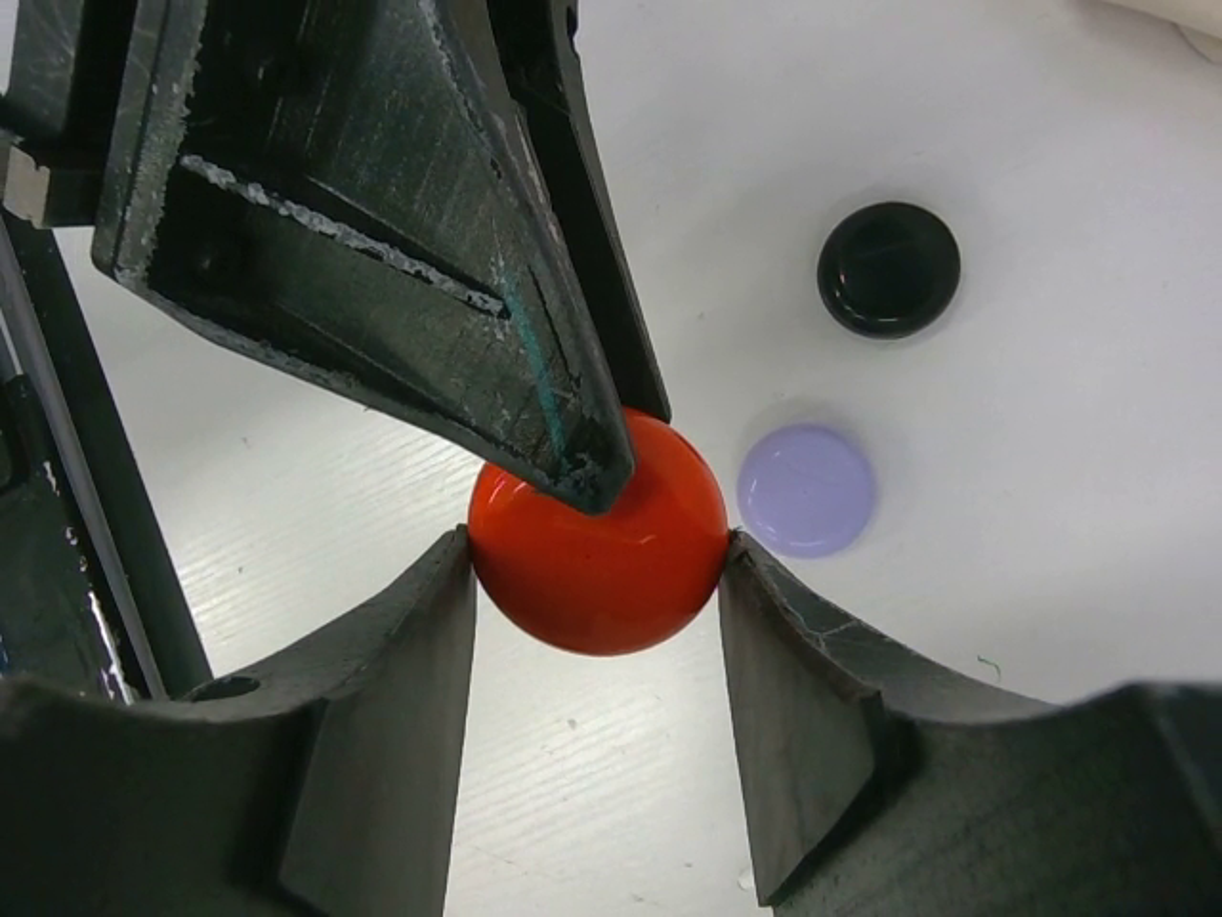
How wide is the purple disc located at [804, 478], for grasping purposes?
roughly 0.048 m
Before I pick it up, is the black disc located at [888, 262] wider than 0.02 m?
yes
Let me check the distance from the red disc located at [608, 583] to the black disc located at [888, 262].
roughly 0.186 m
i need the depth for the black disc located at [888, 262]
roughly 0.262 m
